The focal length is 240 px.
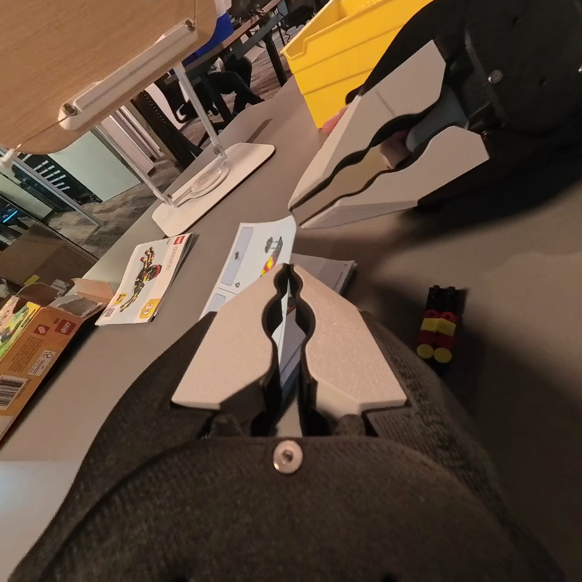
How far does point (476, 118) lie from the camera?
13.0 cm

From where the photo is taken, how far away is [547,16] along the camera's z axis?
11.3 centimetres

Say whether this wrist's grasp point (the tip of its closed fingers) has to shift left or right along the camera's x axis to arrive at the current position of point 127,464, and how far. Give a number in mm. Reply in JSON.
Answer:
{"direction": "left", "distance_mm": 35}

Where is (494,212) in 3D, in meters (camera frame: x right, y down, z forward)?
(0.145, -0.056, 0.174)

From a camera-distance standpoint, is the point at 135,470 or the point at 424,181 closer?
the point at 135,470

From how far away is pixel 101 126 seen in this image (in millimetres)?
313

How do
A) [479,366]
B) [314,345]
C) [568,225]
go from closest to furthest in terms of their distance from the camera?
[314,345] → [479,366] → [568,225]

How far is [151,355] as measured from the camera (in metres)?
0.240

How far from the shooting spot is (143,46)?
30.7cm

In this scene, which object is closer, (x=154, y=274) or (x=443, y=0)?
(x=443, y=0)

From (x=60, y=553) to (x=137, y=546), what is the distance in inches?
0.54

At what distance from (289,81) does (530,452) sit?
795 mm

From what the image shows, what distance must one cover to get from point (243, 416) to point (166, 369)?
0.027 meters

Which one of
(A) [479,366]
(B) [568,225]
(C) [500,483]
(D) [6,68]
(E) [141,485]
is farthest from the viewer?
(D) [6,68]

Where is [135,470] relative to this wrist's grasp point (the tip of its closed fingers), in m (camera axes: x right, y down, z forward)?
(-0.033, 0.053, -0.101)

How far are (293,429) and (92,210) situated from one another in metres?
5.193

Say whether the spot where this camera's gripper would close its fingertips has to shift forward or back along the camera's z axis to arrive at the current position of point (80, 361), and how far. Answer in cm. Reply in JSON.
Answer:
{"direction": "forward", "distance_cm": 13.2}

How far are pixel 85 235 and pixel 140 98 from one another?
2289 millimetres

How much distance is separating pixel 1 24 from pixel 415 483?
47.8 cm

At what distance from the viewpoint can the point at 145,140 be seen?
393.3 centimetres

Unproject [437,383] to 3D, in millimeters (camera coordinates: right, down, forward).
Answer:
(42, 26, 69)

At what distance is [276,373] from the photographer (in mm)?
75

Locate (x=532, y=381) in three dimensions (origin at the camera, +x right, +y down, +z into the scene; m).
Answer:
(0.114, 0.043, 0.116)

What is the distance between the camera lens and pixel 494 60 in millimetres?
117

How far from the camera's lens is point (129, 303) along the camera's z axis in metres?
0.306

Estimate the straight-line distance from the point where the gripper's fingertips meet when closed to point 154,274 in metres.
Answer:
0.245

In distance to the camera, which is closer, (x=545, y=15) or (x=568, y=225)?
(x=545, y=15)
